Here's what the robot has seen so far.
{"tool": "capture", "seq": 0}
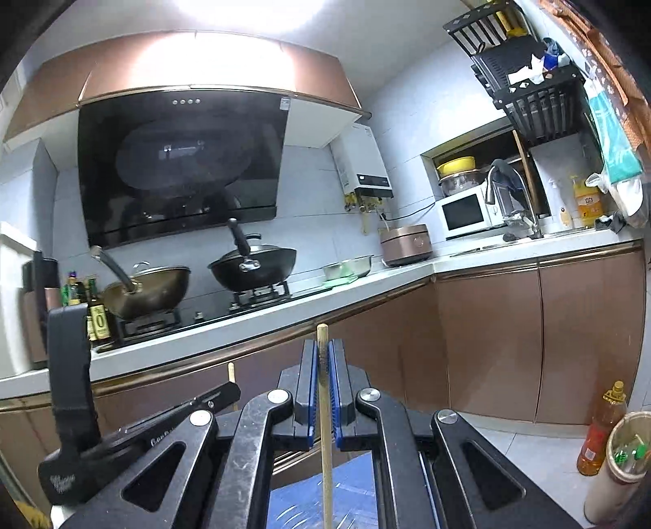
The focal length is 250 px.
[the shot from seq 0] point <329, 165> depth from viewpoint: 145.8 cm
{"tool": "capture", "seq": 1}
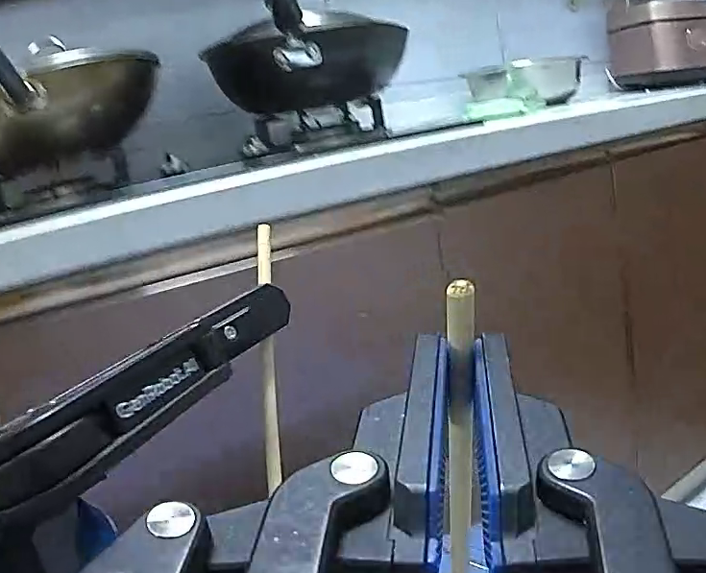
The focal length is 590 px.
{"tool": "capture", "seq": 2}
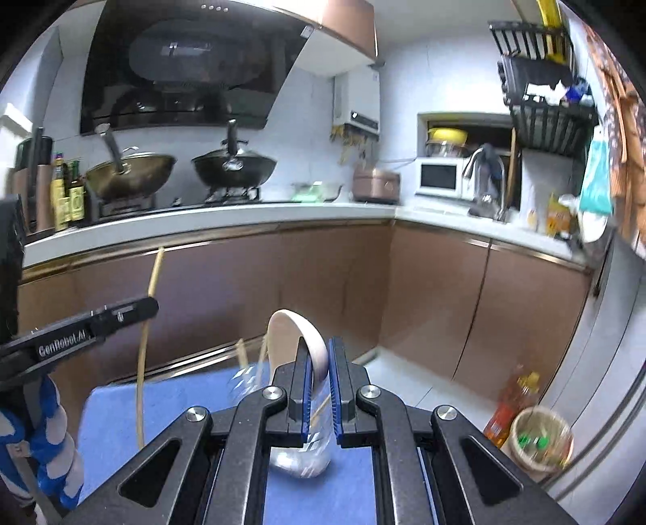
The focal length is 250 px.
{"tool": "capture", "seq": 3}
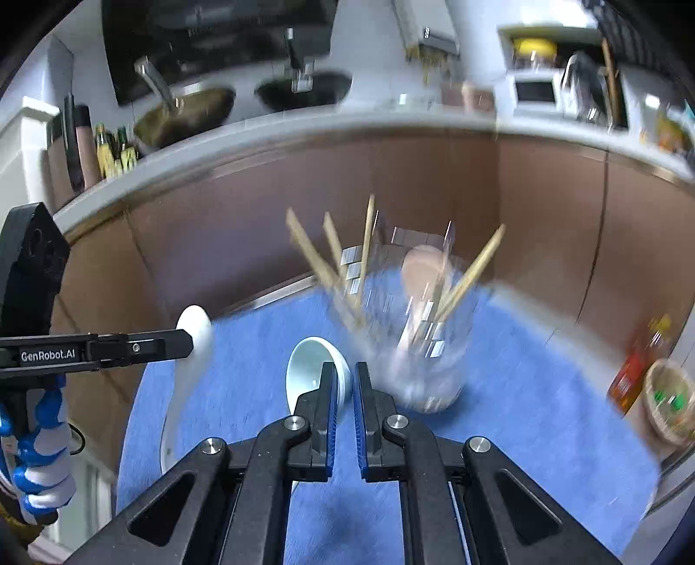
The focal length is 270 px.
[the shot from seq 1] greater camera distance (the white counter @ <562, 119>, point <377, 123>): point <377, 123>
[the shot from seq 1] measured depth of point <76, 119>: 65.9 cm
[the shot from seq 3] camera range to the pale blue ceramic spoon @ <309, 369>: 14.8 cm
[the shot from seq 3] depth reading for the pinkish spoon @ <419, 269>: 22.5 cm
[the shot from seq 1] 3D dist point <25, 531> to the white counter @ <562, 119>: 71.3 cm
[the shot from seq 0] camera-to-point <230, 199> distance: 99.8 cm
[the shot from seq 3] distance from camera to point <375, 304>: 24.8 cm
